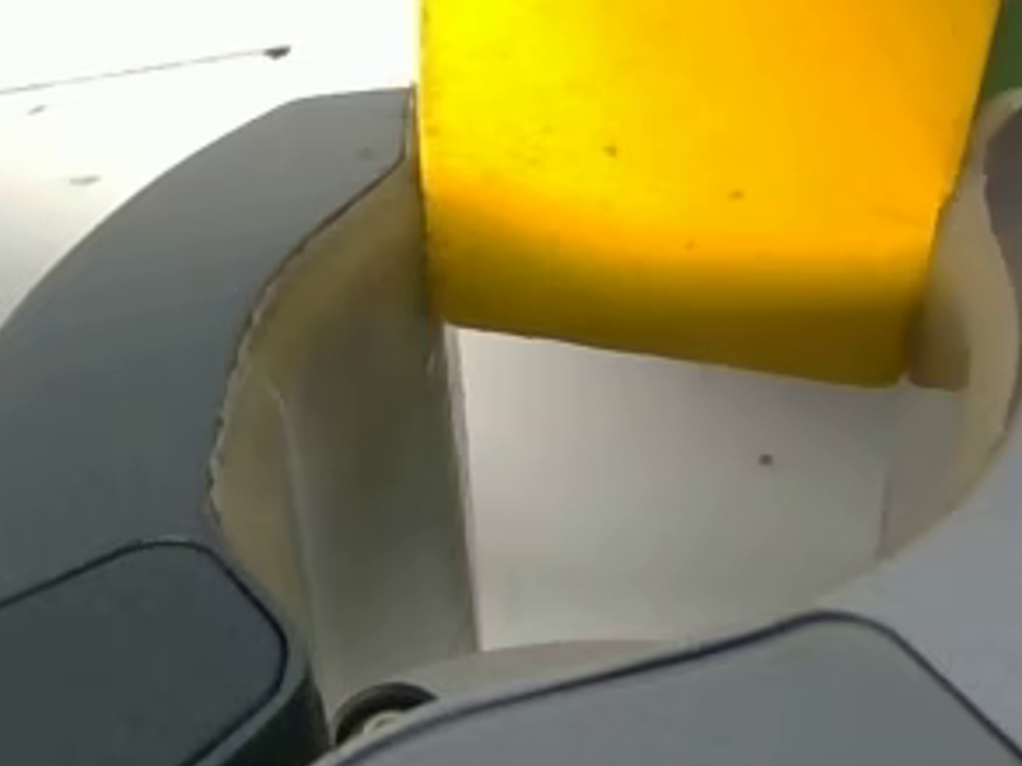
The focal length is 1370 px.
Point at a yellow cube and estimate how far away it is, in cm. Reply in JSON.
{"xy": [715, 152], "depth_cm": 10.0}
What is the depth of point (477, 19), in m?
0.100
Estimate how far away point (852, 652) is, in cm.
6.1
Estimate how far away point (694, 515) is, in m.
0.284
